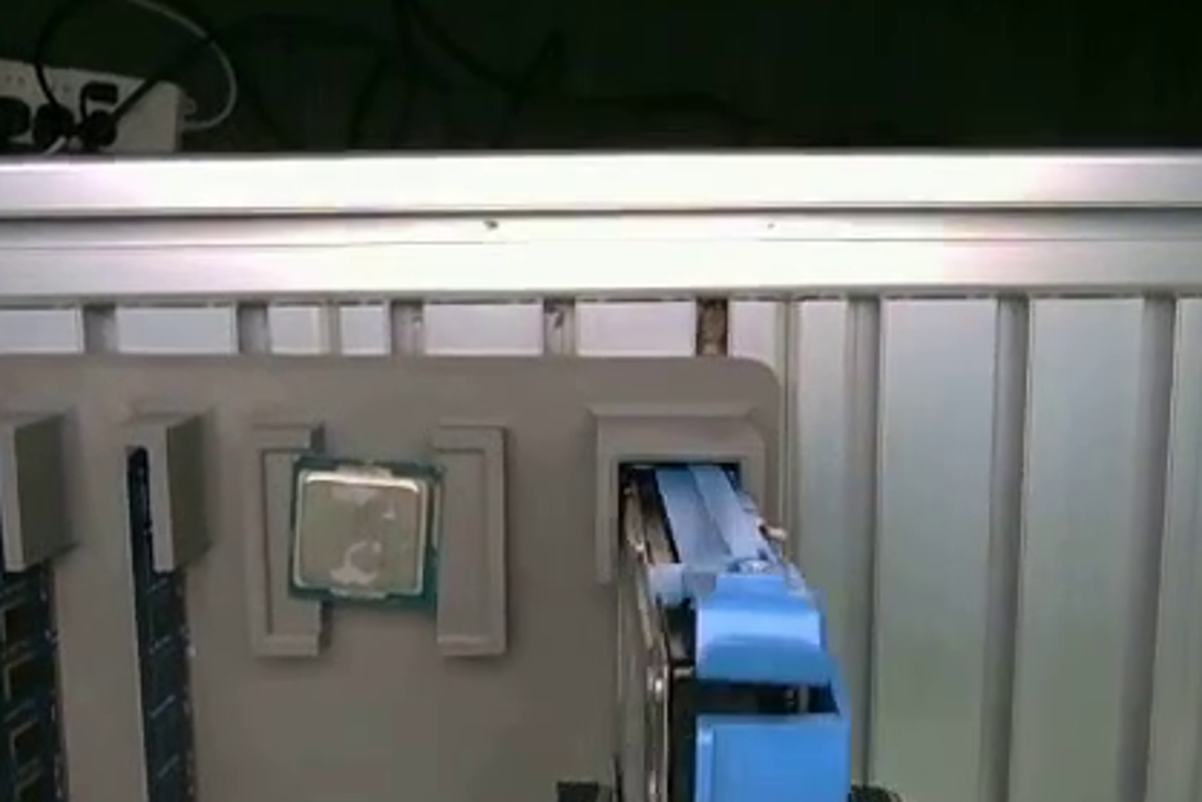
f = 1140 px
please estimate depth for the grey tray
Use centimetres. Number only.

31

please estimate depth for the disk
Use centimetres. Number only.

15

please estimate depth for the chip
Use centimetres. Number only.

28

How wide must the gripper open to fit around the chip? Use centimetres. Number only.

4

